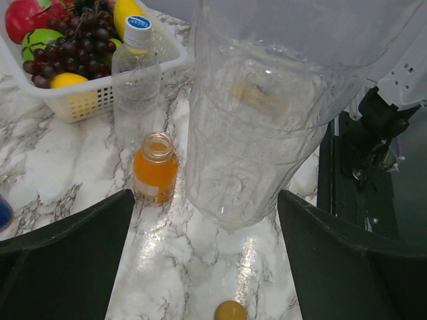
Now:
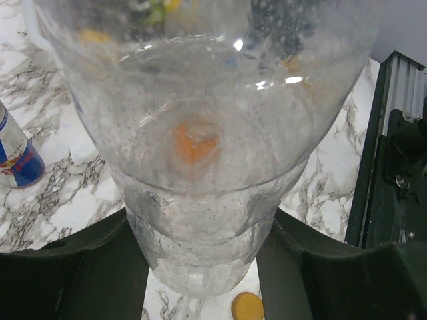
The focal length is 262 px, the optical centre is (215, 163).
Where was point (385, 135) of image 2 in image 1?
[337, 135]
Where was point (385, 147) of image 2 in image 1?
[339, 146]
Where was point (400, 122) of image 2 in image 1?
[348, 122]
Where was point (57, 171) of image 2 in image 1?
[27, 214]
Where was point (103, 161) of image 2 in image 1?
[73, 198]
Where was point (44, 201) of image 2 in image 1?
hidden
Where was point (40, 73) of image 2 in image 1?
[2, 125]
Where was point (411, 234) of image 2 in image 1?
[375, 220]
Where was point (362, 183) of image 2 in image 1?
[324, 181]
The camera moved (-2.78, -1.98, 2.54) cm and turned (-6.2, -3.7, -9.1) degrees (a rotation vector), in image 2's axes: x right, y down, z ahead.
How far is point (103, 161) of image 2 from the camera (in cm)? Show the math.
Same point in image 1: (73, 198)
Lens distortion: small
Corrected for the turn = (73, 198) rotated by (6.2, 3.7, 9.1) degrees = (93, 148)
Shift in y = 148 − 161 = -13 px
Pixels from centre = 148 − 163 = -15 px
Depth = (focal length × move down − pixels from centre × move ahead) / shift = (262 × (-1.98) − (-15) × 2.54) / (-13) = (-518.76 − (-38.1)) / (-13) = -480.66 / (-13) = 37.0 cm
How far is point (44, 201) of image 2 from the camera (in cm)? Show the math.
Same point in image 1: hidden, so can't triangulate
Estimated depth ≈ 32.5 cm
